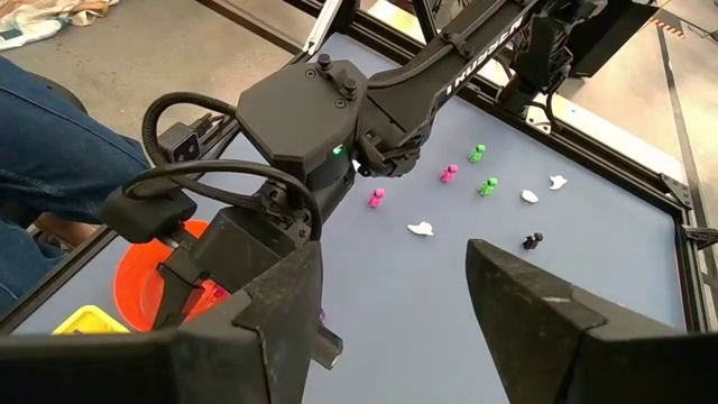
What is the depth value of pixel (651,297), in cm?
55.1 centimeters.
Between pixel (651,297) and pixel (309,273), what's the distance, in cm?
66.6 centimeters.
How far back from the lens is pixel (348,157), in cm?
24.9 centimeters.
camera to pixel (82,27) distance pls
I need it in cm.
149.2 centimeters.
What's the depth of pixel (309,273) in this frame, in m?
0.086 meters.
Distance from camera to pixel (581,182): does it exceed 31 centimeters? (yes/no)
Yes.
